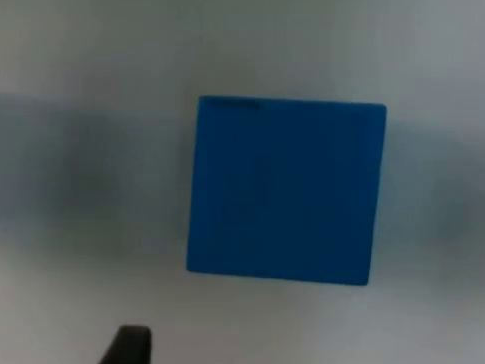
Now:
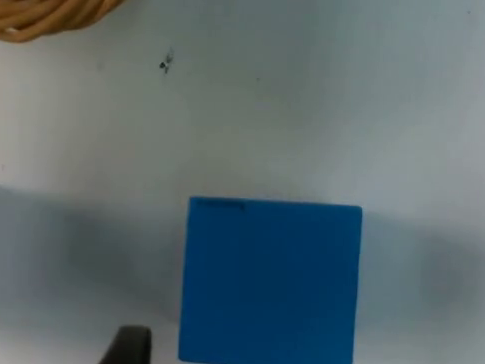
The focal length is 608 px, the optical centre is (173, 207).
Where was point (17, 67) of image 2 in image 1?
out of view
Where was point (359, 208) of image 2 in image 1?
[383, 107]
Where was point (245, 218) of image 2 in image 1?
[259, 120]
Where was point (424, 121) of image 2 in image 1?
[453, 18]
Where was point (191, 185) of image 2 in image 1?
[199, 91]
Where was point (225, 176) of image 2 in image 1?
[236, 81]
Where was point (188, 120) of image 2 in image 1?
[196, 18]
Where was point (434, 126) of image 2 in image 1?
[464, 23]
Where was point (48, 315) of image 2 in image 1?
[50, 228]
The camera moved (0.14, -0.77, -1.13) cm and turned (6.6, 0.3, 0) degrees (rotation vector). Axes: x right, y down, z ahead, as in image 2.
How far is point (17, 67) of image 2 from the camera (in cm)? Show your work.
In image 1: out of view, so can't triangulate
Depth by eye ≈ 23.5 cm
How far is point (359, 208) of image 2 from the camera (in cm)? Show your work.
In image 1: (383, 107)
Lens distortion: small
With the camera's turn undone = (383, 107) rotated by (-6.6, -0.3, 0) degrees = (377, 178)
Parallax in y = 178 - 208 = -30 px
Pixels from centre = 178 - 207 = -29 px
Depth = (focal length * move down - pixels from centre * move ahead) / parallax = (608 * (-0.77) - (-29) * (-1.13)) / (-30) = (-468.16 - 32.77) / (-30) = -500.93 / (-30) = 16.7 cm
